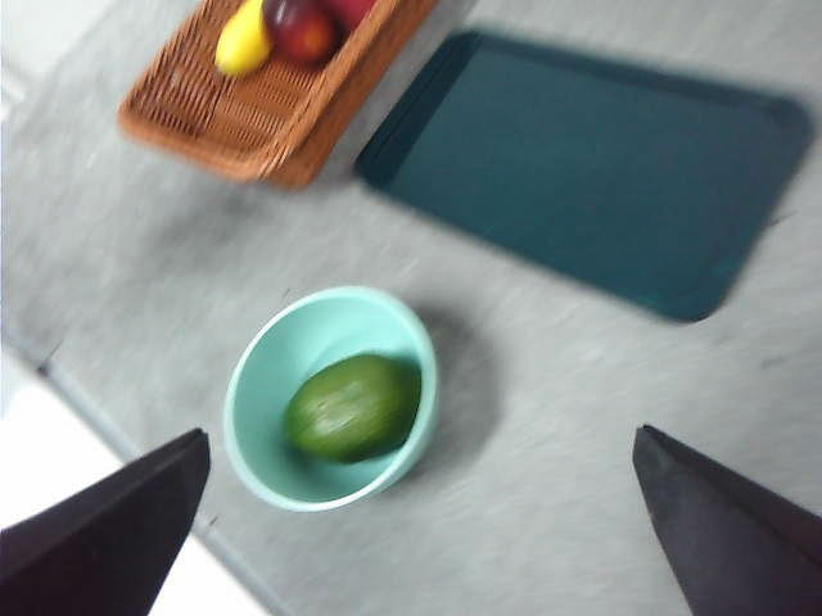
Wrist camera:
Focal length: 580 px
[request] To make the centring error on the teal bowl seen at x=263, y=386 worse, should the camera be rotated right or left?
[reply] Right.
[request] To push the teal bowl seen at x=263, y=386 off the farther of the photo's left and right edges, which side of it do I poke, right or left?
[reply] Left.
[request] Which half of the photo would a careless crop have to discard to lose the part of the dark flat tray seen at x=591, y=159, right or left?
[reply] Right.
